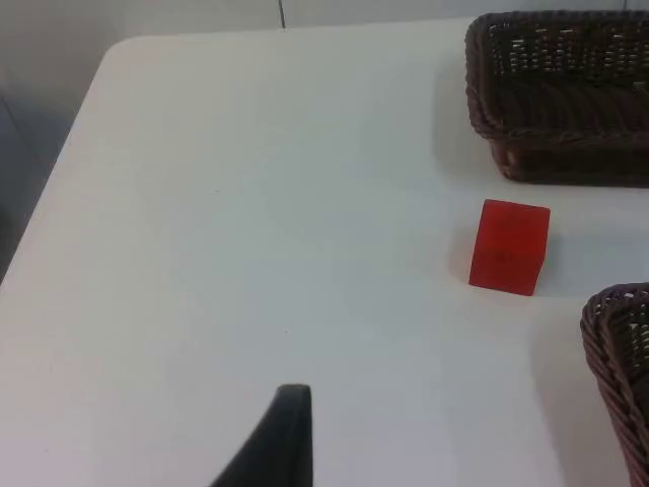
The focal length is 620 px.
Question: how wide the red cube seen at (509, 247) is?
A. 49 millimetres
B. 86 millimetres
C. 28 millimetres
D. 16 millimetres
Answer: A. 49 millimetres

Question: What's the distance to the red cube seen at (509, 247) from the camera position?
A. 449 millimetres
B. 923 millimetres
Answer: A. 449 millimetres

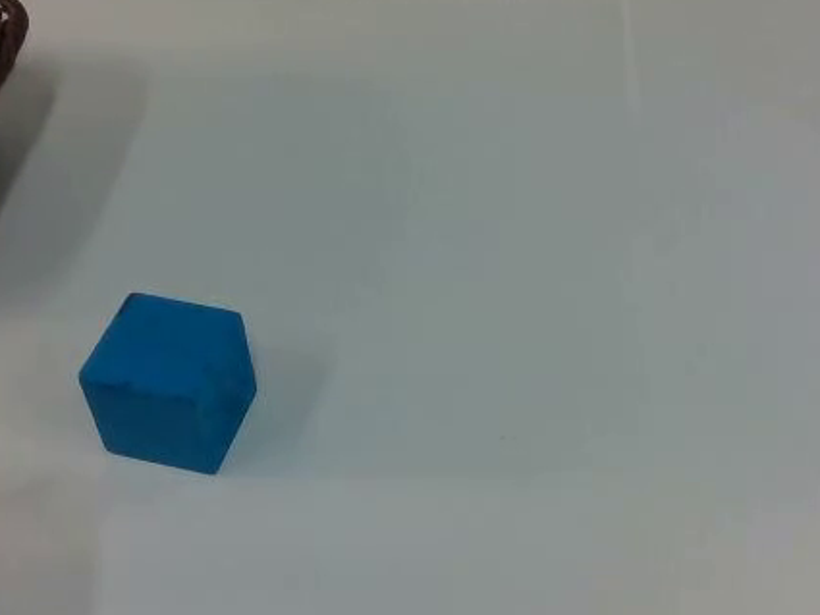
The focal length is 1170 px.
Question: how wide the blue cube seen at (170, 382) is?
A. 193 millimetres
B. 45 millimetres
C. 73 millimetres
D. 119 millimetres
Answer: C. 73 millimetres

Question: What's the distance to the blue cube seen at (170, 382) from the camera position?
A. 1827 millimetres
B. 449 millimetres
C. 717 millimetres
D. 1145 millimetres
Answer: B. 449 millimetres

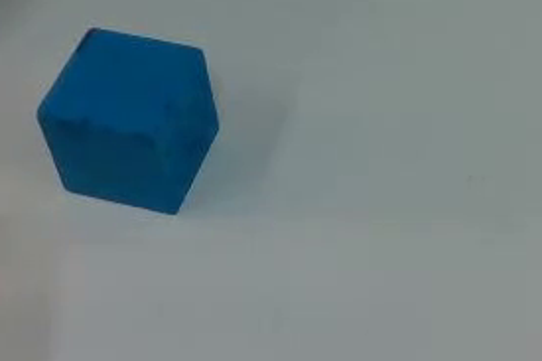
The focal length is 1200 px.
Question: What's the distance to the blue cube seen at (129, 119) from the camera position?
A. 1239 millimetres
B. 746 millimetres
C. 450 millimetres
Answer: C. 450 millimetres

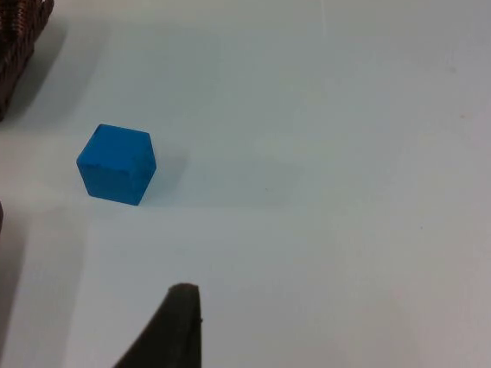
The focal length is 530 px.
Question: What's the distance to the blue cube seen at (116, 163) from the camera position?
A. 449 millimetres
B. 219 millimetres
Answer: A. 449 millimetres

